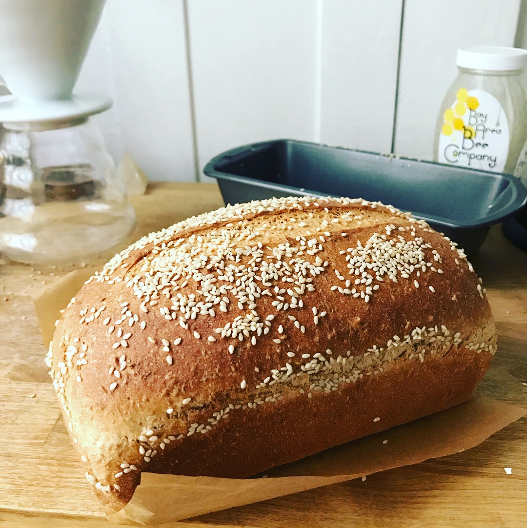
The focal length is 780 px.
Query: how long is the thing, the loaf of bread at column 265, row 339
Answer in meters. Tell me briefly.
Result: My estimate is 0.226 m.
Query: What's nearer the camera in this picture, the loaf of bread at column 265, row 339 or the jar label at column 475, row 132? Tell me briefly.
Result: That's the loaf of bread.
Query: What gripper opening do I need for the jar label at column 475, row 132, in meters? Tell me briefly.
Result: About 0.057 m across.
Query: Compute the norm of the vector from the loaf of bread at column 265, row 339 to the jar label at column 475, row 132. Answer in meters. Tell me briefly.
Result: Straight line: 0.268 m.
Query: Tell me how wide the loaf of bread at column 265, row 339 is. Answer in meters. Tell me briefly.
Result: Around 0.136 m, I'd say.
